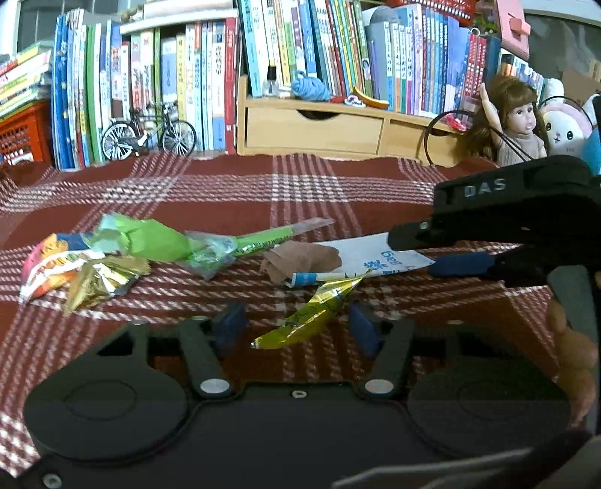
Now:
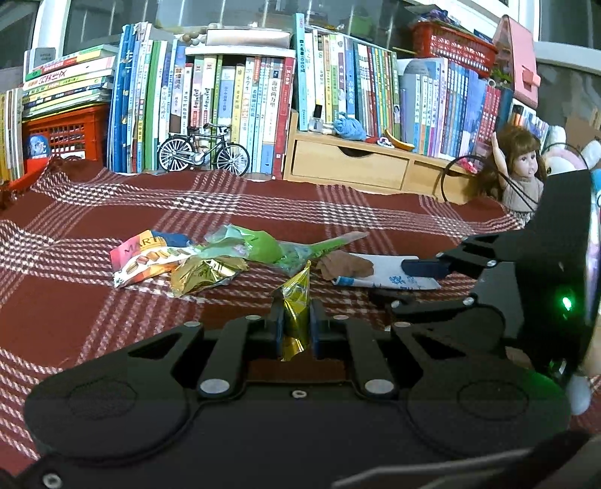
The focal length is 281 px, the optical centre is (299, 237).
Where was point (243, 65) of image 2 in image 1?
[183, 34]
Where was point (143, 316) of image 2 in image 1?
[41, 337]
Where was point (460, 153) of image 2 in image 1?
[445, 109]
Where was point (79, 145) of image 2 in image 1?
[26, 147]
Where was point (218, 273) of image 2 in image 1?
[112, 281]
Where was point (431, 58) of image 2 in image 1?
[401, 6]
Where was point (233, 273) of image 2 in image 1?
[127, 279]
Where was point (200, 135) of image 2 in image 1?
[144, 117]
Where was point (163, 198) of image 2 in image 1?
[95, 191]
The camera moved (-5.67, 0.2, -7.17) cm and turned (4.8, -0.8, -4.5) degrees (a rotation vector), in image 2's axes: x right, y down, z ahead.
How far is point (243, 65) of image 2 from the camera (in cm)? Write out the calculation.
Match in image 1: (183, 34)
Lens distortion: too large to triangulate
Depth ≈ 44.9 cm
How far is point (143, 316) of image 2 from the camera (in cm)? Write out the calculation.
Match in image 1: (41, 337)
Lens distortion: too large to triangulate
Depth ≈ 18.5 cm
